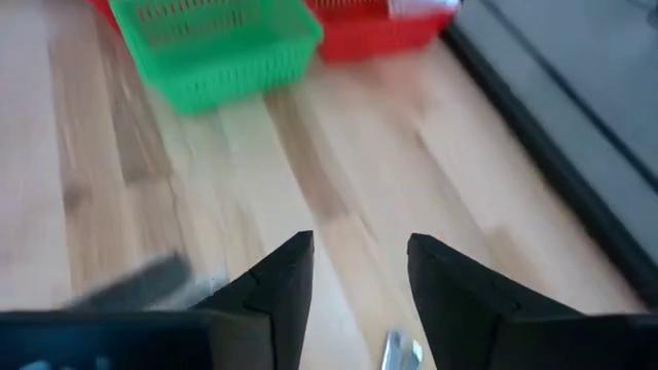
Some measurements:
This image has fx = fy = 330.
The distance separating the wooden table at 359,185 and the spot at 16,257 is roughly 10in.
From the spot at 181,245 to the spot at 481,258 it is 9in.
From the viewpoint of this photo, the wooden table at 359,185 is 11in away.
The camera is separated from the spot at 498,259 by 11in.
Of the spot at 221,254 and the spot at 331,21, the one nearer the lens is the spot at 221,254.
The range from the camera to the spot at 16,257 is 9in.
